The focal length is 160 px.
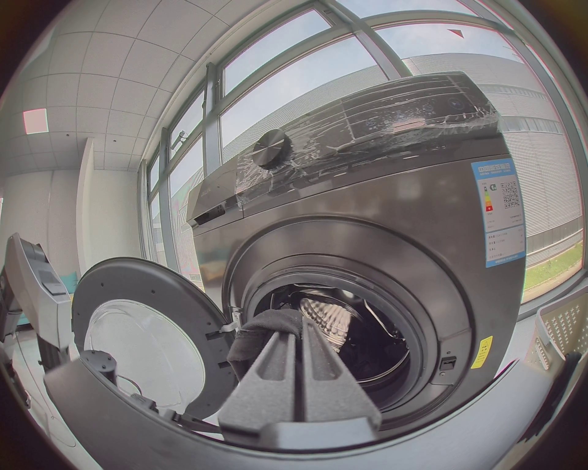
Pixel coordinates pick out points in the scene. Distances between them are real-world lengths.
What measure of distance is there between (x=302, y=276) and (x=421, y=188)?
178 mm

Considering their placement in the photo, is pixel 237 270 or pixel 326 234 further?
pixel 237 270

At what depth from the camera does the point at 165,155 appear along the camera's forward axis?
2.068m

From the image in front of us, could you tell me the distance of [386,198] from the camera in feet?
0.493

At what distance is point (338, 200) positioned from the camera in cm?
17.6

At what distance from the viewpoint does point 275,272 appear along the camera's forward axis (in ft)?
0.793

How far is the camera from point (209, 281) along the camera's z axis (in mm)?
343

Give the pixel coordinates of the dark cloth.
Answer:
(260, 327)

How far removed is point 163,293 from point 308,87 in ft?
4.475

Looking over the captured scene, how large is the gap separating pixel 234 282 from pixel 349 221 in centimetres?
24.6

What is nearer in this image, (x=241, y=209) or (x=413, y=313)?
(x=413, y=313)

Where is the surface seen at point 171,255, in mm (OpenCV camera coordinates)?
(-1852, 325, 2007)

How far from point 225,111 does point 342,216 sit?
6.026 ft

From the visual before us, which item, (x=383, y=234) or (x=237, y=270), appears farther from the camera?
(x=237, y=270)

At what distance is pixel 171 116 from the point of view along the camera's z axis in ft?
6.172

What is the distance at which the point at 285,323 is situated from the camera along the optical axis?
0.077m

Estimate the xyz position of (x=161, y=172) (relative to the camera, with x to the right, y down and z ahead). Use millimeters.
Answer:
(-2179, -1019, 2028)

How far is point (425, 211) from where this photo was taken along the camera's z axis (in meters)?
0.131
